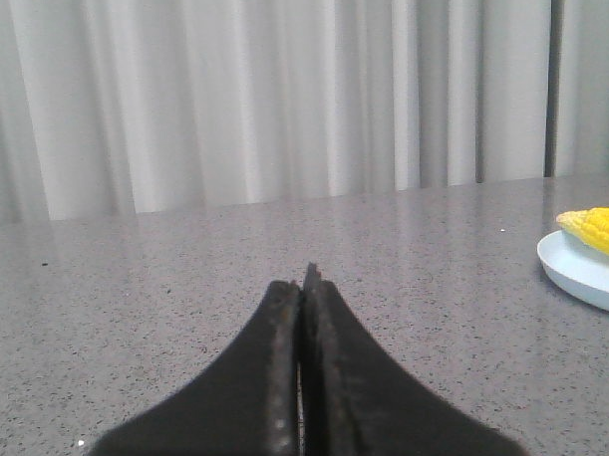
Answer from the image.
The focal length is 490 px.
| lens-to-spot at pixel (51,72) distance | 0.70 m |
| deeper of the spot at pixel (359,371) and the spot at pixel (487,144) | The spot at pixel (487,144) |
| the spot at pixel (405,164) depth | 0.77 m |
